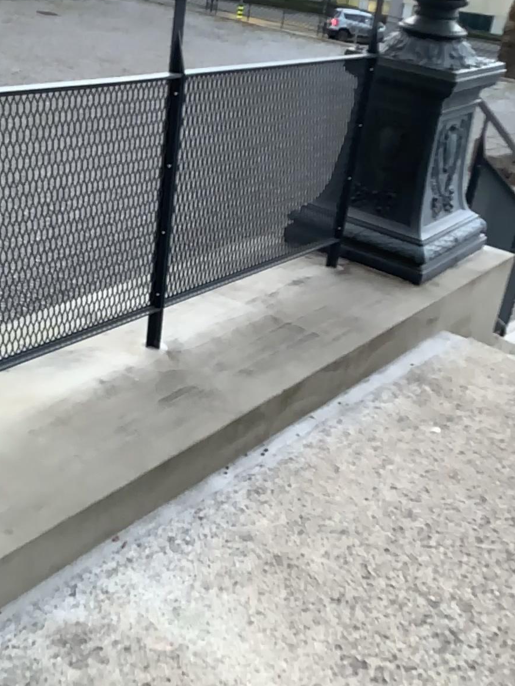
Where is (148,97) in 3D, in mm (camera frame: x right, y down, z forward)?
(-285, -637, 2425)

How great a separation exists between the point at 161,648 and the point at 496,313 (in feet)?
9.86

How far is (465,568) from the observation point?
2308mm

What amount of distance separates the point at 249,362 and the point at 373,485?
0.55 m

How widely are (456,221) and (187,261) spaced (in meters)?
1.47

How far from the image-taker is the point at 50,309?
7.86 feet

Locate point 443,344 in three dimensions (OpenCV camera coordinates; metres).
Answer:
(0.72, 0.01, 3.62)

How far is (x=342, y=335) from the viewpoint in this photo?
312 centimetres

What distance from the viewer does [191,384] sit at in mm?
2684

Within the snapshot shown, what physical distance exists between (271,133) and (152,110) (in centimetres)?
63

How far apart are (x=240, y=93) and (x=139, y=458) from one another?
1167mm

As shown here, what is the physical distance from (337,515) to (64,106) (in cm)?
124

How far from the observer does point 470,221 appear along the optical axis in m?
4.00

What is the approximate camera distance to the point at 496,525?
2.50 metres

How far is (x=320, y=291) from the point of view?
344cm

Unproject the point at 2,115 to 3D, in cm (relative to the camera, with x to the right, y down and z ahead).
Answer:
(-57, -51, 205)

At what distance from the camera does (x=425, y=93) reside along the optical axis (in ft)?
11.4

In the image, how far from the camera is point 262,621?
2.03 metres
